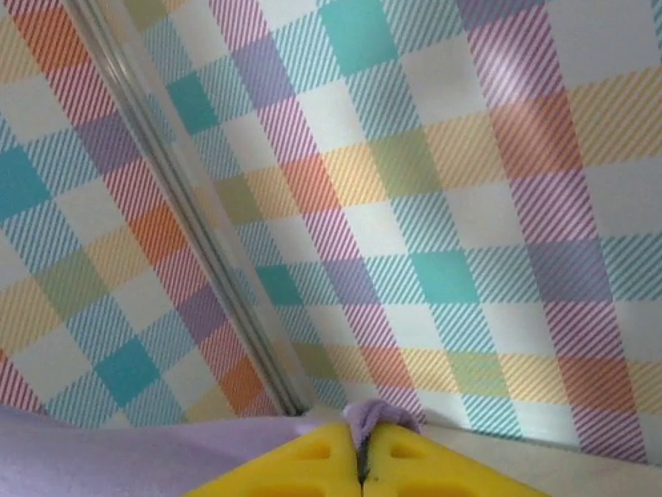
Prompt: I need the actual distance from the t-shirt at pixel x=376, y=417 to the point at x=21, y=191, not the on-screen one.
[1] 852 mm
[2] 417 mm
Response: 1

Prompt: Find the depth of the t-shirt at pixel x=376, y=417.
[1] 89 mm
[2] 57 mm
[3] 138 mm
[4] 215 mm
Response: 1

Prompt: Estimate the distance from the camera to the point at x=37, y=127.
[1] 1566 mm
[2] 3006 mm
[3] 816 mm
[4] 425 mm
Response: 3

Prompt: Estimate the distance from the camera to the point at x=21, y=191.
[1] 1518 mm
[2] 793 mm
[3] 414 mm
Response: 2

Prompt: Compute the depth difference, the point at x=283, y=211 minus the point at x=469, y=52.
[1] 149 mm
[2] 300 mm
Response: 2

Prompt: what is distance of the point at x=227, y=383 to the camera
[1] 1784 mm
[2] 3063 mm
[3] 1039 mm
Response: 3

